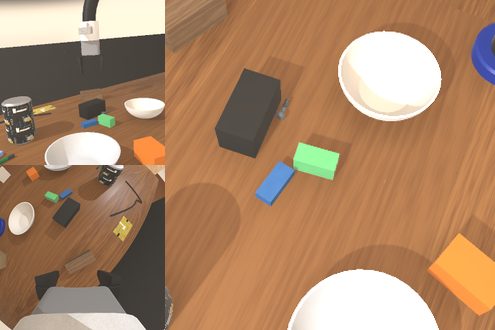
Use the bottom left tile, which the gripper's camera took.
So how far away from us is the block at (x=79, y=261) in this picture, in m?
0.225 m.
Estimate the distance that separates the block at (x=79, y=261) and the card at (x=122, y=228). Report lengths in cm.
19.9 cm.
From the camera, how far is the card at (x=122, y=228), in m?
0.275 m.
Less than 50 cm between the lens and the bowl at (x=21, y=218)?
Yes.
